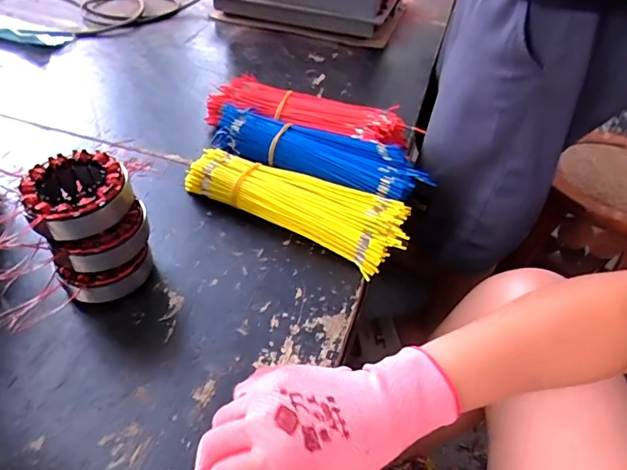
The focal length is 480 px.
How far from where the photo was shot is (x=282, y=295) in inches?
18.19

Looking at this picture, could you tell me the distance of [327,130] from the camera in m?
0.601

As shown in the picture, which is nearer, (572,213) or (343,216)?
(343,216)

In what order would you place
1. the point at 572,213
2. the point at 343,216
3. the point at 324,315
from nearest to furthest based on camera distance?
1. the point at 324,315
2. the point at 343,216
3. the point at 572,213

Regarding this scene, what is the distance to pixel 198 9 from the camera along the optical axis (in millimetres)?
942

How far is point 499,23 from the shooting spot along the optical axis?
1.708ft

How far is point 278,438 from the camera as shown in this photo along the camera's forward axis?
10.32 inches

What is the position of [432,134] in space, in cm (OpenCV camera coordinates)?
(15.2, -12.8, 62.7)

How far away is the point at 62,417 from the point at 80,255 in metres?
0.131

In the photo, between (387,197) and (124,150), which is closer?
(387,197)

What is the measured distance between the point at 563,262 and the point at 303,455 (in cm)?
121.0

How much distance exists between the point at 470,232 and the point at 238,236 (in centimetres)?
31.7

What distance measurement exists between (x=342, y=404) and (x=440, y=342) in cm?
8.8

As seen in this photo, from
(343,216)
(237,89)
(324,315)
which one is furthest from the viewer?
(237,89)

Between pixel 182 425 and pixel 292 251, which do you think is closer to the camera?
pixel 182 425

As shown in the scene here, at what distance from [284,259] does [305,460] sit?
25.7 centimetres

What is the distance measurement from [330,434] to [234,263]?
25.2 cm

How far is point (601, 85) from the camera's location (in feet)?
1.826

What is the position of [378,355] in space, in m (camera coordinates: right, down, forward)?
(0.137, 0.259, 1.017)

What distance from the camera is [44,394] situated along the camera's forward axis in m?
0.372

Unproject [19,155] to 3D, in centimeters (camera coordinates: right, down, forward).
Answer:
(-37.9, -10.2, 59.4)

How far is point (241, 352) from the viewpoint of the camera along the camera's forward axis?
1.347 feet

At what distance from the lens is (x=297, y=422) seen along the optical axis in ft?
0.877
